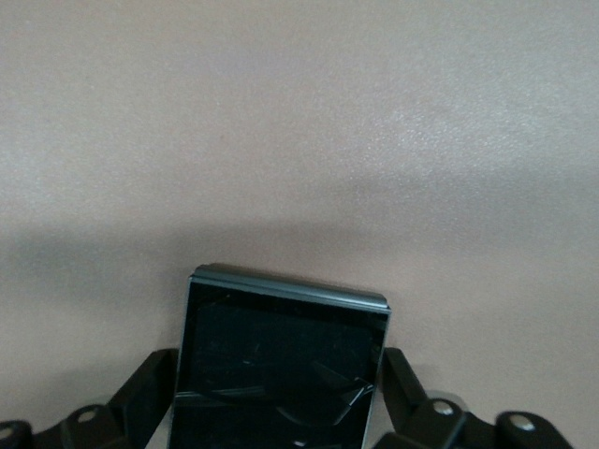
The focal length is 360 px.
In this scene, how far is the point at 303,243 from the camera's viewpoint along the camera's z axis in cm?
13.9

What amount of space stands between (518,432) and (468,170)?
8.7 cm

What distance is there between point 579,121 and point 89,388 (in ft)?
0.710

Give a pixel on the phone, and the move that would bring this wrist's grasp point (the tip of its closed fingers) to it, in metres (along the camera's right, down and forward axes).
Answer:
(280,366), offset (0.003, -0.010, -0.035)

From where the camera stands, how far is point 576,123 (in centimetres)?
13.5

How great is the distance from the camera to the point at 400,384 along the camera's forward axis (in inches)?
4.77

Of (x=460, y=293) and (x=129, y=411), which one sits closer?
(x=129, y=411)

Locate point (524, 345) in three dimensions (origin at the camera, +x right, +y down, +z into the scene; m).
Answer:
(0.088, 0.047, 0.141)

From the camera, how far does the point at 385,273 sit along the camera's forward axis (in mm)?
139

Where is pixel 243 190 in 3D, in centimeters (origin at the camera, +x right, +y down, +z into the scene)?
(-2.2, -1.3, 13.7)

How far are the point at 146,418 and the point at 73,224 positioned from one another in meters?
0.077

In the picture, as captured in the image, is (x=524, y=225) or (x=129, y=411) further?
(x=524, y=225)

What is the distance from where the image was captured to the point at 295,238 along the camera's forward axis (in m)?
0.139

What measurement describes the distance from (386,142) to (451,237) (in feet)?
0.144

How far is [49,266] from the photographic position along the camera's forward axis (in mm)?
140

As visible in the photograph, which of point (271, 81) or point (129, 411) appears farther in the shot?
point (271, 81)

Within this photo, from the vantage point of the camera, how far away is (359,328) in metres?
0.128

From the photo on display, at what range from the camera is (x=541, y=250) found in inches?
5.45
